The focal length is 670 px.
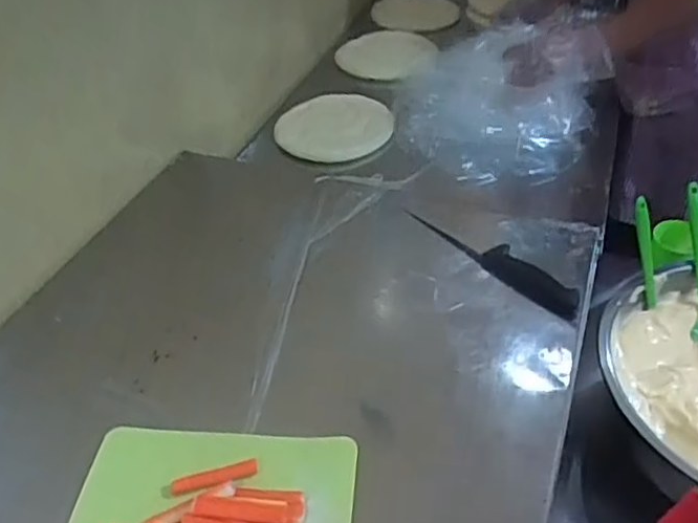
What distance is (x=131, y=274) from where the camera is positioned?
765 mm

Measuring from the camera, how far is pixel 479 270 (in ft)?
2.55

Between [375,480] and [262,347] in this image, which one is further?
[262,347]

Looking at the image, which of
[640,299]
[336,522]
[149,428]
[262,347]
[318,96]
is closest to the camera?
[336,522]

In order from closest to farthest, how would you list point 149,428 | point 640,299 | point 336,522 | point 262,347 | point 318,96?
point 336,522 < point 149,428 < point 262,347 < point 640,299 < point 318,96

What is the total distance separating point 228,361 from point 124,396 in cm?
11.0

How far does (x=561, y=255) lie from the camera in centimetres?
79.2

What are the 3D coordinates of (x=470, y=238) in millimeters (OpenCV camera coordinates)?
(147, -28, 815)

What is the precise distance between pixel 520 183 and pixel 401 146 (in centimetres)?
19.8

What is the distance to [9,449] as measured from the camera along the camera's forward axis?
0.67 metres

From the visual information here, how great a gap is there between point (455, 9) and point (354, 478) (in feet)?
3.69

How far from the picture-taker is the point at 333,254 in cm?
79.0

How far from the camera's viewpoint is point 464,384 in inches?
26.76

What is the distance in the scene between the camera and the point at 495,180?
1.07 metres

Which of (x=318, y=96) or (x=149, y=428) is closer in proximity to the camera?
(x=149, y=428)

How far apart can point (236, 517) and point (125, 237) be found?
374 millimetres

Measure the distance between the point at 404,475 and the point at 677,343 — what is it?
0.48m

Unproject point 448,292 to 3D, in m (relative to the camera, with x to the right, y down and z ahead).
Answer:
(0.111, 0.035, 0.755)

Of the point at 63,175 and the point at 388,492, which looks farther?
the point at 63,175

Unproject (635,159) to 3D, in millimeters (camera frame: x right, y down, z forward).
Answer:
(504, -179, 1181)

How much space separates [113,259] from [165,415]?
0.21m

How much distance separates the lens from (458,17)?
1426 mm

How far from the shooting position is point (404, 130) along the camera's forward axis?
1.11 metres
